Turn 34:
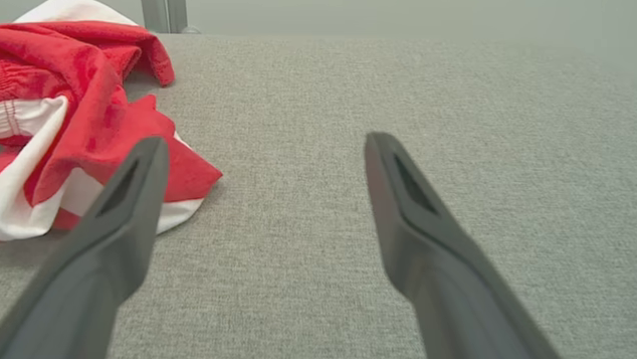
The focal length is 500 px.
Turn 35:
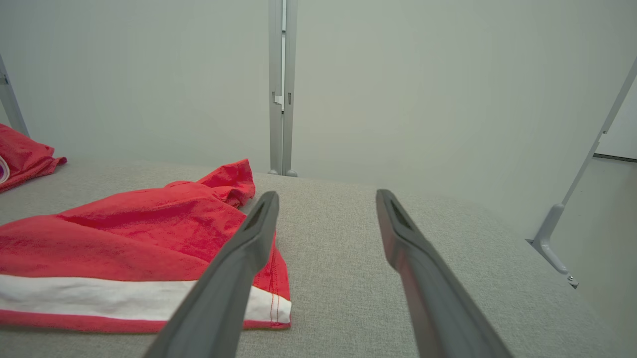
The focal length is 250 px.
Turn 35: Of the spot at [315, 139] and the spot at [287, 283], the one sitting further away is the spot at [315, 139].
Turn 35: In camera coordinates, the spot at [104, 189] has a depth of 40.8 cm.
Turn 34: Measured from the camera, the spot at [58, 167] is 20.8 cm away.
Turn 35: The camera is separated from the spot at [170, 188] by 28.8 cm.
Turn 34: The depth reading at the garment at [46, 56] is 22.8 cm.
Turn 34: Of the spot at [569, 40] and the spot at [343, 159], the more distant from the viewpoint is the spot at [569, 40].
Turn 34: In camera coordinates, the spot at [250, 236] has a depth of 26.0 cm.
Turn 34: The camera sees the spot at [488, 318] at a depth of 7.2 cm.
